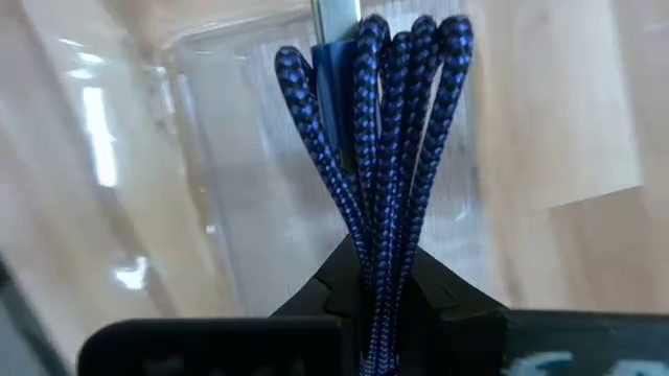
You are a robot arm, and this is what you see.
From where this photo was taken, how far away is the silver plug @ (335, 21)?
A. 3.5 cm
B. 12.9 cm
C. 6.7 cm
C
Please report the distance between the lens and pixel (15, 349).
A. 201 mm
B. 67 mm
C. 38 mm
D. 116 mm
A
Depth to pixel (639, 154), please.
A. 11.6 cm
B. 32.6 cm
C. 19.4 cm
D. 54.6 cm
A
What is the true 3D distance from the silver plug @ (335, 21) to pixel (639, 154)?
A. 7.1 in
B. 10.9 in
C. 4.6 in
C
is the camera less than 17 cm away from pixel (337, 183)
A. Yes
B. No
A
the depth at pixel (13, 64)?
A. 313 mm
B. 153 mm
B
